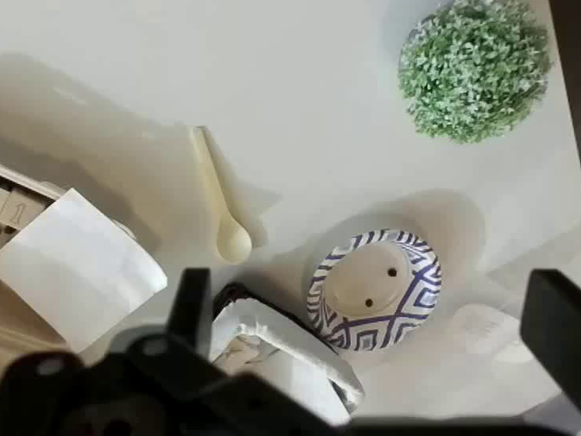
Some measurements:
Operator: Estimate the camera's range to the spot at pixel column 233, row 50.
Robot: approximately 0.515 m
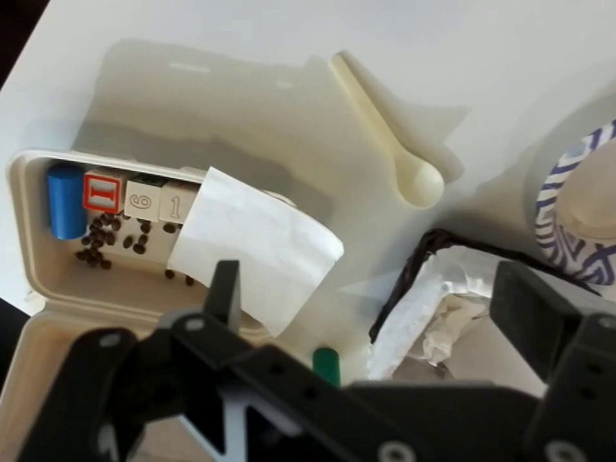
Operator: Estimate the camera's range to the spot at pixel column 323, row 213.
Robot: approximately 0.425 m
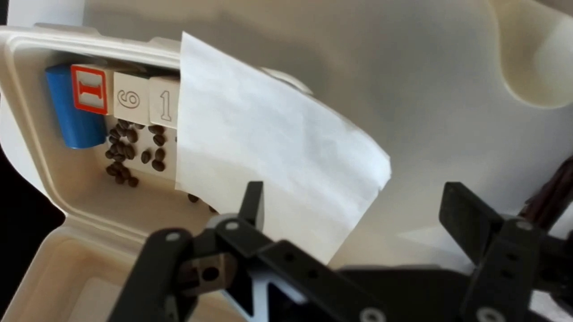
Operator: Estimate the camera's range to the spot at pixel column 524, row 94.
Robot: approximately 0.161 m
